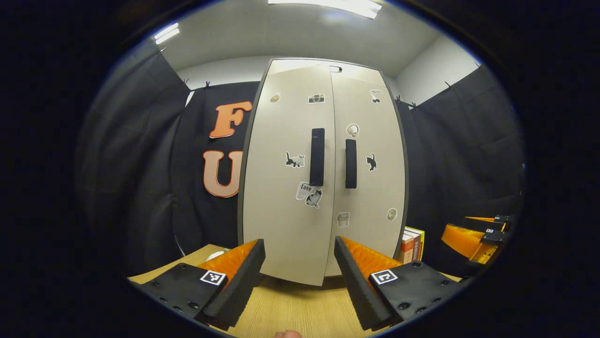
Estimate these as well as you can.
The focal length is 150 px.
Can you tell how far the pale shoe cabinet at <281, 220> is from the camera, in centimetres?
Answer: 36.8 centimetres or so.
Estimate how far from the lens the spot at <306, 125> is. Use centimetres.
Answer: I'd say 37.6 centimetres.
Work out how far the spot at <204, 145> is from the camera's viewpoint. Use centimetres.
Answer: Its depth is about 89.4 centimetres.
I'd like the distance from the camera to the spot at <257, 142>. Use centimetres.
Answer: It's roughly 42.3 centimetres from the lens.
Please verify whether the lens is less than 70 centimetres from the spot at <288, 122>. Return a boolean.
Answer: True
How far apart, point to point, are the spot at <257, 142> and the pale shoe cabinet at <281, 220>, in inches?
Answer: About 10.3 inches, straight-line.
